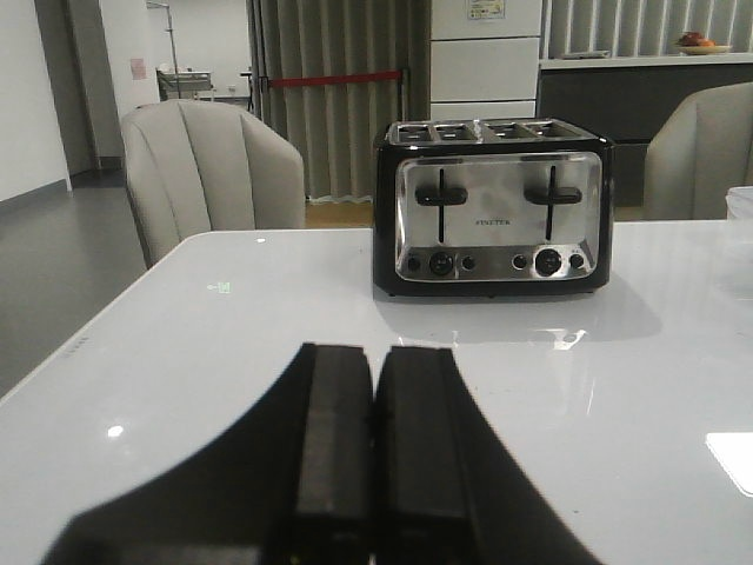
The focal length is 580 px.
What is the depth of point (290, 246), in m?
0.869
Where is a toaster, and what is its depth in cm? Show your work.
Position in the image: (492, 206)
Opposite edges: (374, 207), (611, 207)
Span in the image = 611 − 374 = 237 px
Real span ≈ 25.3 cm
Depth = focal length × real span / span in the image = 580 × 25.3 / 237 = 61.9 cm
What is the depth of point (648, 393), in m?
0.467
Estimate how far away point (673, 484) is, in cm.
37.1
